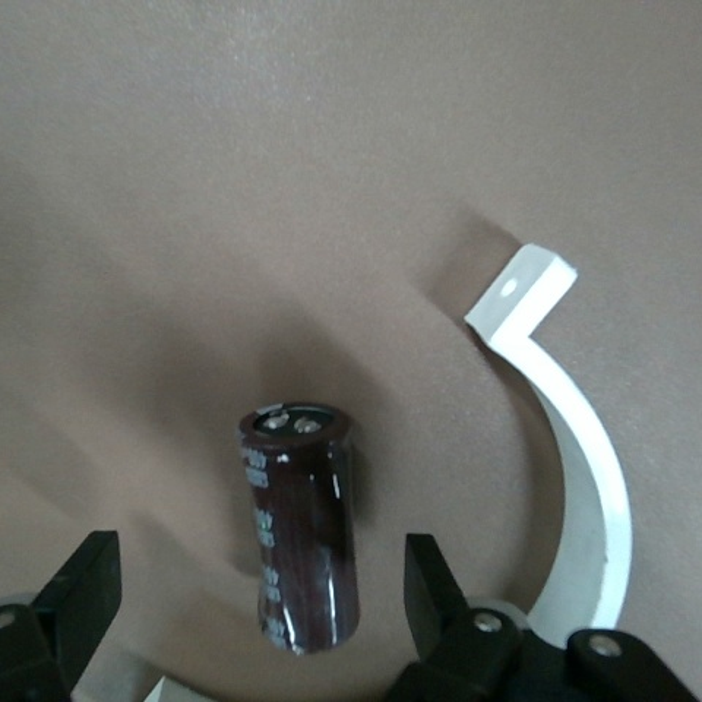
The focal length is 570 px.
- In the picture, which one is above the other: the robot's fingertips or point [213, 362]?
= point [213, 362]
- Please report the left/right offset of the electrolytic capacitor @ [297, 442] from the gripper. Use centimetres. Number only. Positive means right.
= 1.0
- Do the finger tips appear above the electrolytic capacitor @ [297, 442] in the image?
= no
